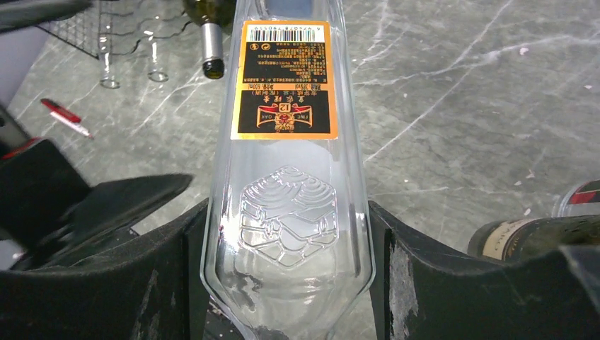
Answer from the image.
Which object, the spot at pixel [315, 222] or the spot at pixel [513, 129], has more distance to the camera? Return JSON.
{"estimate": "spot at pixel [513, 129]"}
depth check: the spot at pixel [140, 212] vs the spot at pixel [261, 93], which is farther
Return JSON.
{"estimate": "spot at pixel [140, 212]"}
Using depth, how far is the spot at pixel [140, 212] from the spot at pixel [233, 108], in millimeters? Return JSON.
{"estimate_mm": 79}
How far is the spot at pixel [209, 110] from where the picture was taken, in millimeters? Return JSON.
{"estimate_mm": 462}
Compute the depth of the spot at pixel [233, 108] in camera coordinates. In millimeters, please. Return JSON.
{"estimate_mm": 135}
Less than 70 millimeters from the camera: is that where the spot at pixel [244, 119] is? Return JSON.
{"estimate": false}
